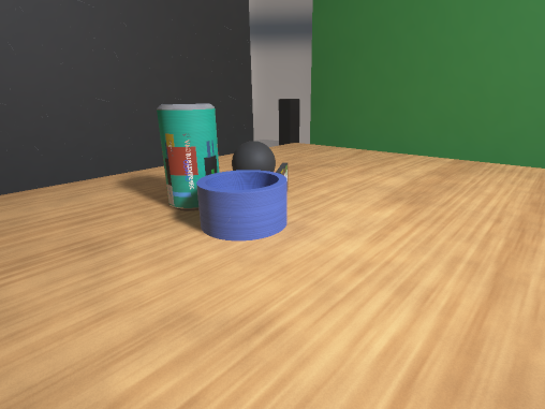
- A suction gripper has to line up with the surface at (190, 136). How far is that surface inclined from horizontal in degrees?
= 90
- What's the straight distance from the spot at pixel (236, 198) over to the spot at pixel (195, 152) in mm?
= 105
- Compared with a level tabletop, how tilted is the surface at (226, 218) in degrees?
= 90
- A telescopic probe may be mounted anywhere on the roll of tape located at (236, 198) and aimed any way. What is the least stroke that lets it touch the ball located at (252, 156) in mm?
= 78
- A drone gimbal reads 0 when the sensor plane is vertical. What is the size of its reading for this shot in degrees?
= 19
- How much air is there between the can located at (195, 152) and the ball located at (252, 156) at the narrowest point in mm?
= 47
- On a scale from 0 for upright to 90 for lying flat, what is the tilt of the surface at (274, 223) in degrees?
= 0
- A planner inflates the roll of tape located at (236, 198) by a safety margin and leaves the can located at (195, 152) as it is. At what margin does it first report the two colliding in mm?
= 19
